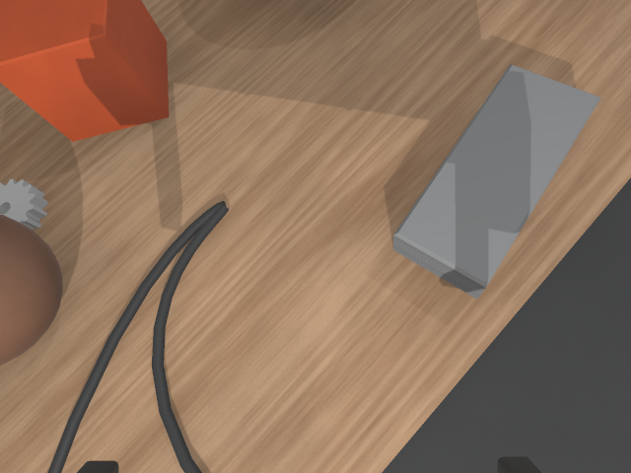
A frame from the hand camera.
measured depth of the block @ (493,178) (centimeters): 16.6
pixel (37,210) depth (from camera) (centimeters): 21.8
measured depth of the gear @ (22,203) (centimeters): 21.8
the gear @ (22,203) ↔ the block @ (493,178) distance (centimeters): 22.6
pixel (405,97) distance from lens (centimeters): 21.2
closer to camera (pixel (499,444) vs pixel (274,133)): pixel (499,444)
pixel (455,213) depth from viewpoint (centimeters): 16.4
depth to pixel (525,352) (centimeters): 16.2
